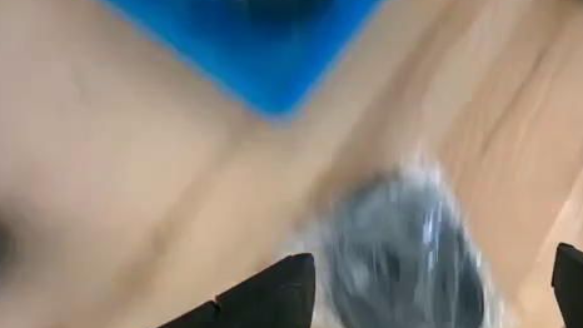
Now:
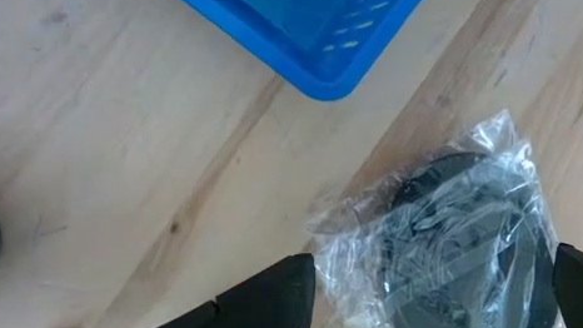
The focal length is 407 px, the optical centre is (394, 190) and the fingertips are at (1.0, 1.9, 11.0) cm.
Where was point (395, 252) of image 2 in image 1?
[341, 260]
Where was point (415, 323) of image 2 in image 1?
[362, 321]
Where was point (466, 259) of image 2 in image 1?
[401, 266]
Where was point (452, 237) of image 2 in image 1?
[387, 247]
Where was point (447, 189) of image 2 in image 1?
[380, 206]
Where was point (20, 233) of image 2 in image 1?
[26, 243]
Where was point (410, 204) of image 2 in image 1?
[351, 220]
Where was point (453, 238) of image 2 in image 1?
[388, 248]
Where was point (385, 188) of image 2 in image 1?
[330, 207]
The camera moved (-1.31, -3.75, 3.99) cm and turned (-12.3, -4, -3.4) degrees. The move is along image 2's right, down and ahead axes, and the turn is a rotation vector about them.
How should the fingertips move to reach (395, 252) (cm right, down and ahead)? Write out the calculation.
In image 1: (341, 260)
Lens distortion: small
With the camera's turn undone = (341, 260) rotated by (12.3, 4, 3.4) degrees = (369, 169)
Shift in y = 169 - 252 = -83 px
Pixels from centre = 169 - 190 = -21 px
Depth = (focal length × move down - pixels from centre × move ahead) / shift = (407 × (-3.75) - (-21) × 3.99) / (-83) = (-1526.25 - (-83.79)) / (-83) = -1442.46 / (-83) = 17.4 cm
Right of the camera = (x - centre x) × depth / focal length = (395 - 394) × 17.4 / 407 = 0.0 cm
Down from the camera = (y - centre y) × depth / focal length = (252 - 190) × 17.4 / 407 = 2.7 cm
From the fingertips = (right, down, depth) - fingertips = (0.0, 2.7, 17.4) - (1.0, 1.9, 11.0) = (-1.0, 0.8, 6.4) cm
Is that point where the fingertips would close? no
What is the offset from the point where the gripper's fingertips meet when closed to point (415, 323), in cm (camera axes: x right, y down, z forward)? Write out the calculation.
In image 1: (362, 321)
Lens distortion: small
With the camera's turn undone = (362, 321) rotated by (12.3, 4, 3.4) degrees = (387, 228)
Shift in y = 228 - 323 = -95 px
Pixels from centre = 228 - 190 = 38 px
Depth = (focal length × move down - pixels from centre × move ahead) / shift = (407 × (-3.75) - 38 × 3.99) / (-95) = (-1526.25 - 151.62) / (-95) = -1677.87 / (-95) = 17.7 cm
Right of the camera = (x - centre x) × depth / focal length = (415 - 394) × 17.7 / 407 = 0.9 cm
Down from the camera = (y - centre y) × depth / focal length = (323 - 190) × 17.7 / 407 = 5.8 cm
From the fingertips = (right, down, depth) - fingertips = (0.9, 5.8, 17.7) - (1.0, 1.9, 11.0) = (-0.1, 3.9, 6.7) cm
Is that point where the fingertips would close? no
